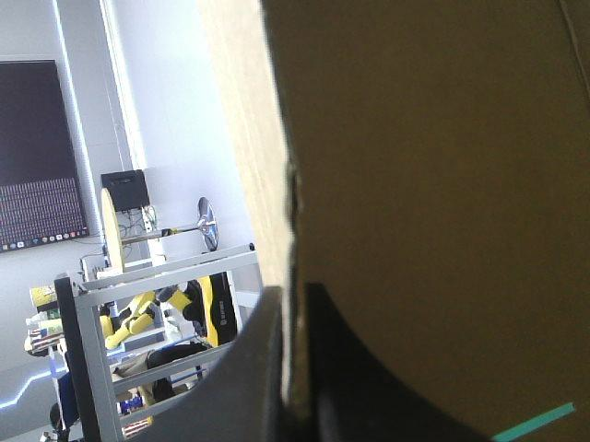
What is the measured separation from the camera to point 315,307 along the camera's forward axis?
10.1 centimetres

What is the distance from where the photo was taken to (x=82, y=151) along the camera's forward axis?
4639 mm

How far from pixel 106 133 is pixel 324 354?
16.596ft

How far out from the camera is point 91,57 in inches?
185.61

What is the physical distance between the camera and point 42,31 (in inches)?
179.76

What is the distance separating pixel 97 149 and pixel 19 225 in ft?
3.293

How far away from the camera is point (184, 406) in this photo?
68mm

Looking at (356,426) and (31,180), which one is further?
(31,180)

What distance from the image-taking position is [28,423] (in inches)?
147.22

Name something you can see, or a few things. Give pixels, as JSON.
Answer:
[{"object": "board", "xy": [433, 184]}]

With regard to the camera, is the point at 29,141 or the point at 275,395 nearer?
the point at 275,395

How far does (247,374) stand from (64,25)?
17.646 ft

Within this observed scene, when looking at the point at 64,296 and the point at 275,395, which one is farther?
the point at 64,296

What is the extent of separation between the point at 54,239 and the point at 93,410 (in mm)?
3524

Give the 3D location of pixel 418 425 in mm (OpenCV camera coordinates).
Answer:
(17, 30, 60)

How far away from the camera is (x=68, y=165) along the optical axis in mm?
4575

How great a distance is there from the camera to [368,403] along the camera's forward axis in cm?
6.7

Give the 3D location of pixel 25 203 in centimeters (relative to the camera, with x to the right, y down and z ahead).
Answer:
(-250.8, 4.5, 434.7)
